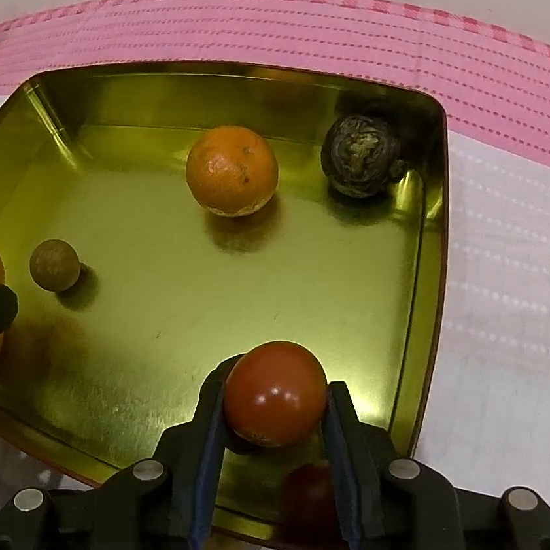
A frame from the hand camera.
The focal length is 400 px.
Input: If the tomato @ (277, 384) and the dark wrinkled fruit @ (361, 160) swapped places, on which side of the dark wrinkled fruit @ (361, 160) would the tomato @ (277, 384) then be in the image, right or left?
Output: right
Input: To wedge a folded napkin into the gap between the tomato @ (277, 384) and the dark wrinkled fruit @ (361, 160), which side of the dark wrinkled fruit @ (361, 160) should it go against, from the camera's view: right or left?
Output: left
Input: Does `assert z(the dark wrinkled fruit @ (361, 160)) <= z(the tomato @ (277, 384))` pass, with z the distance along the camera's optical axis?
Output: no
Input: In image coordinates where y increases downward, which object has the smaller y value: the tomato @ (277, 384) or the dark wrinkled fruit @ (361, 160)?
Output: the dark wrinkled fruit
